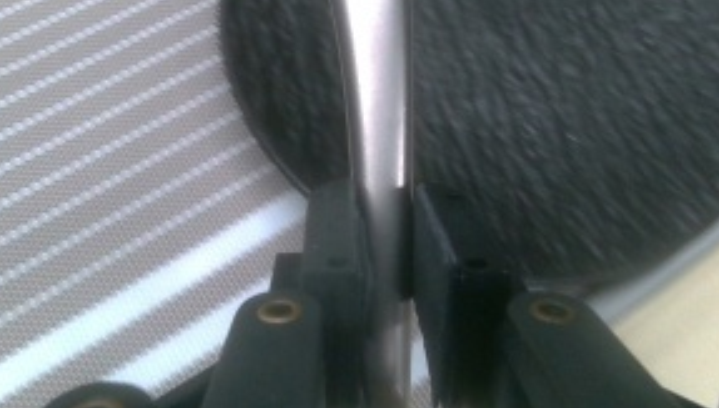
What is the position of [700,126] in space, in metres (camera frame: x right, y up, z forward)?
(0.123, 0.028, 0.201)

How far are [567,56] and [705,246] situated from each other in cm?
8.4

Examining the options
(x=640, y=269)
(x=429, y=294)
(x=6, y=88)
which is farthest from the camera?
(x=6, y=88)

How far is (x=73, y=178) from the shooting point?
19.0 centimetres

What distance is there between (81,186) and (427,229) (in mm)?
149

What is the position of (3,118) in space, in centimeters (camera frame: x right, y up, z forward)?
(-13.3, 3.2, 19.4)

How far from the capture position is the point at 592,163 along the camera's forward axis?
0.20 m

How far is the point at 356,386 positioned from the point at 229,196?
12.5 centimetres

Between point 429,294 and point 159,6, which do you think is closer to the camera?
point 429,294

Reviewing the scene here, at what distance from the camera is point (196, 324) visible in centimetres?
17.9

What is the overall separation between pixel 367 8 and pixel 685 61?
0.562 ft

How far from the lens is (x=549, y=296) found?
76 millimetres

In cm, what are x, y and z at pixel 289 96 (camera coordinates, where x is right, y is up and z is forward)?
(-2.5, 3.7, 18.7)

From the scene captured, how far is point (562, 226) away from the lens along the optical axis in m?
0.18

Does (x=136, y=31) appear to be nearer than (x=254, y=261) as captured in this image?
No

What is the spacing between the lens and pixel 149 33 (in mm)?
211

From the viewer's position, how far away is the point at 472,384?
81 millimetres

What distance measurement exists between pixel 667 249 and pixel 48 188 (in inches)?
8.29

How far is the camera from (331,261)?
7.9 cm

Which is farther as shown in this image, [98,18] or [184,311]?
[98,18]

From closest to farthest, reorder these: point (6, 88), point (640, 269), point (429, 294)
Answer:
point (429, 294) < point (640, 269) < point (6, 88)

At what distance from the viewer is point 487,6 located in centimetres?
21.6

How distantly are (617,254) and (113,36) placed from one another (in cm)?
20.0
